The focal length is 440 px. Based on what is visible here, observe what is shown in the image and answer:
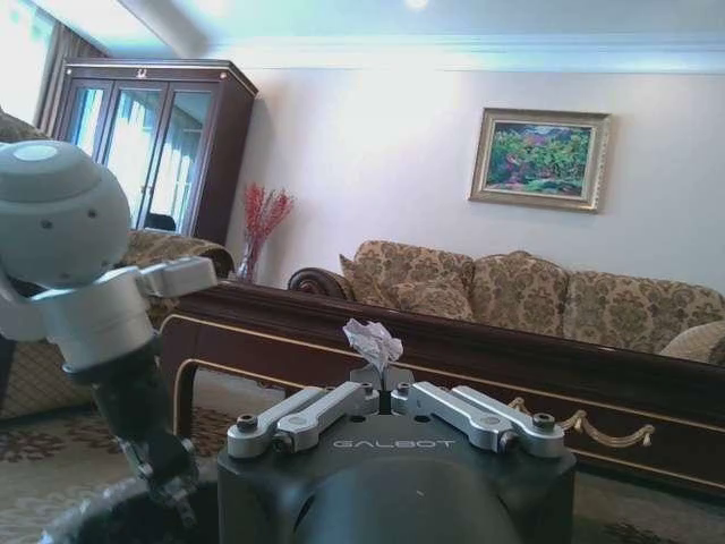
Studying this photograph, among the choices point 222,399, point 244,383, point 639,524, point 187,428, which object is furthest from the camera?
point 244,383

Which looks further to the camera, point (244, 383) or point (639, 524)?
point (244, 383)

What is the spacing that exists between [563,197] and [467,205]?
607mm

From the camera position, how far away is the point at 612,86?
2846 millimetres

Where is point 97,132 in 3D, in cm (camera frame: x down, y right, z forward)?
(-111.8, -202.3, 343.8)

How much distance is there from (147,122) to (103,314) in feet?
11.693

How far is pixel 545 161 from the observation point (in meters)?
2.893

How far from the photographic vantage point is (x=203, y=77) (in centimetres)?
321.3

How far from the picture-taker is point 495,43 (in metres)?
3.081

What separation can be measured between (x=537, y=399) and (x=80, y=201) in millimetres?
805

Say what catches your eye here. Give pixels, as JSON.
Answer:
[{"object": "crumpled paper scrap", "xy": [373, 340]}]

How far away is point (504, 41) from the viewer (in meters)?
3.056

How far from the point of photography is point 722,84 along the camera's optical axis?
267.0cm

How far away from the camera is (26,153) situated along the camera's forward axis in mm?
284

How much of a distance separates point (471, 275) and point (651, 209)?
1.187m

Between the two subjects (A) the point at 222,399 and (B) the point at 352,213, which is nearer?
(A) the point at 222,399

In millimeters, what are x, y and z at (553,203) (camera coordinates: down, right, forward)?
(-462, 1271, 2851)

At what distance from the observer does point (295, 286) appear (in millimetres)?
2250
